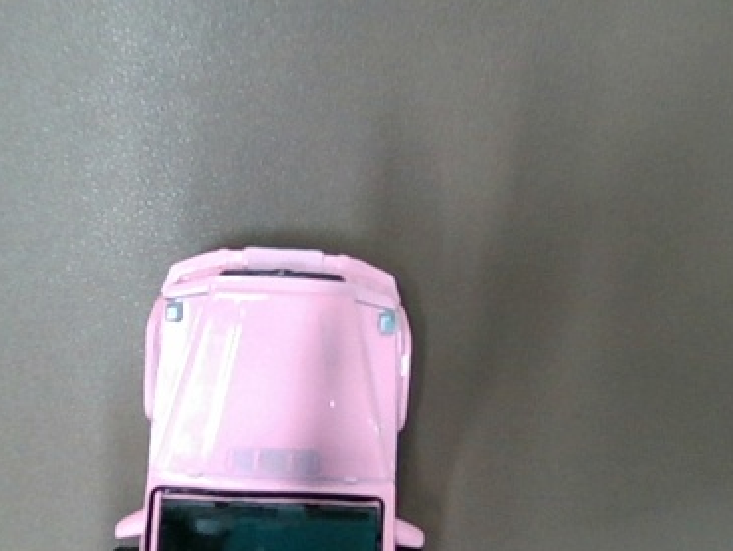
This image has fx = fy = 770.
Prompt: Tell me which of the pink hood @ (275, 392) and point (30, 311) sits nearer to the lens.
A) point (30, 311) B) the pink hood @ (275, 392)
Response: B

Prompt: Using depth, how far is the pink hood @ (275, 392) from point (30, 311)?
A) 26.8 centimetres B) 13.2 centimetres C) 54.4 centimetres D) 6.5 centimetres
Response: D

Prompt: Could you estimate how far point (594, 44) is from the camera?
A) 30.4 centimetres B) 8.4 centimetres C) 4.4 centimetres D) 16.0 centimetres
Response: D

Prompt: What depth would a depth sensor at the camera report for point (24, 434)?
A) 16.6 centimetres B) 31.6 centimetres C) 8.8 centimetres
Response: A

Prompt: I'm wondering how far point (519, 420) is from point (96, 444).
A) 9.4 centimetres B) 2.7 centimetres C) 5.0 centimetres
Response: A

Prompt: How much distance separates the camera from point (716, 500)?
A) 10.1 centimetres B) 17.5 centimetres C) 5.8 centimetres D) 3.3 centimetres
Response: B

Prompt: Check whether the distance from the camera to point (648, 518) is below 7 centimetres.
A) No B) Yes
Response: A

